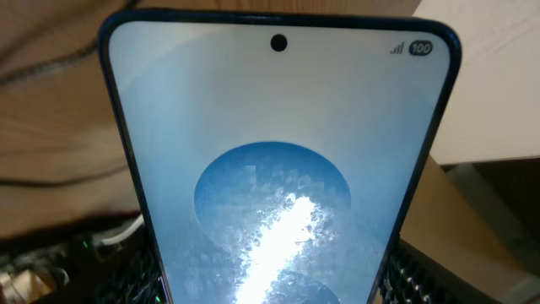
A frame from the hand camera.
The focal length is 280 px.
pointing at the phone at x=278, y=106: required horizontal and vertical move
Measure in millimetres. right 3 millimeters, up 53 millimeters
